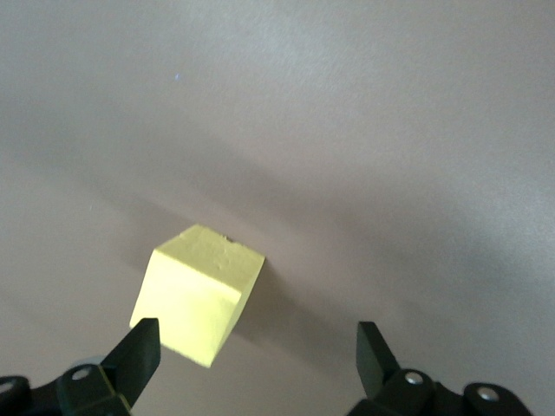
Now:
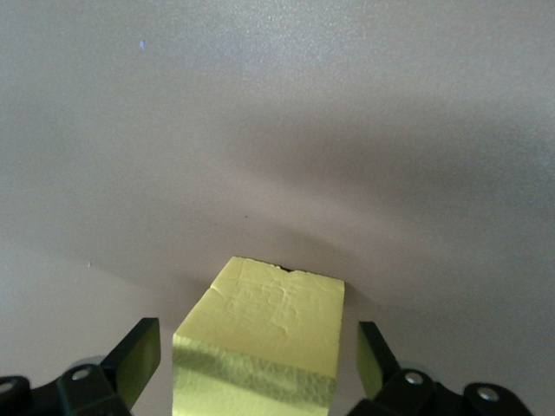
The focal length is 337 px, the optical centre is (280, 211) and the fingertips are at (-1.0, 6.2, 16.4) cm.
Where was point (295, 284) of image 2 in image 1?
[233, 249]
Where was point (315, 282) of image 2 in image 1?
[246, 251]
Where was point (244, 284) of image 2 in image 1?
[200, 240]
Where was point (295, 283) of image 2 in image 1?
[233, 248]
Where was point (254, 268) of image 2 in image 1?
[209, 234]
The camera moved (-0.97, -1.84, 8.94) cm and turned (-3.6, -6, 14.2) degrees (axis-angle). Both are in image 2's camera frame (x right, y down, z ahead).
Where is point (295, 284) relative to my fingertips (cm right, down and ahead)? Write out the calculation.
In image 1: (233, 249)
Lens distortion: small
Corrected for the turn = (233, 249) rotated by (3.6, 6, -14.2) degrees = (276, 234)
Parallax in y = 234 - 284 = -50 px
Pixels from centre = 234 - 211 = 23 px
Depth = (focal length * move down - pixels from centre * move ahead) / parallax = (337 * (-1.84) - 23 * 8.94) / (-50) = (-620.08 - 205.62) / (-50) = -825.7 / (-50) = 16.5 cm
Right of the camera = (x - centre x) * depth / focal length = (295 - 280) * 16.5 / 337 = 0.7 cm
Down from the camera = (y - centre y) * depth / focal length = (284 - 211) * 16.5 / 337 = 3.6 cm
From the fingertips = (right, down, depth) - fingertips = (0.7, 3.6, 16.5) - (-1.0, 6.2, 16.4) = (1.7, -2.6, 0.1) cm
Would the fingertips close on that exact spot? no
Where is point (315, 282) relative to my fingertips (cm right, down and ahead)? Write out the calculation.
In image 1: (246, 251)
Lens distortion: small
Corrected for the turn = (246, 251) rotated by (3.6, 6, -14.2) degrees = (289, 232)
Parallax in y = 232 - 282 = -50 px
Pixels from centre = 232 - 211 = 21 px
Depth = (focal length * move down - pixels from centre * move ahead) / parallax = (337 * (-1.84) - 21 * 8.94) / (-50) = (-620.08 - 187.74) / (-50) = -807.82 / (-50) = 16.2 cm
Right of the camera = (x - centre x) * depth / focal length = (315 - 280) * 16.2 / 337 = 1.7 cm
Down from the camera = (y - centre y) * depth / focal length = (282 - 211) * 16.2 / 337 = 3.4 cm
From the fingertips = (right, down, depth) - fingertips = (1.7, 3.4, 16.2) - (-1.0, 6.2, 16.4) = (2.7, -2.8, -0.2) cm
Would the fingertips close on that exact spot? no
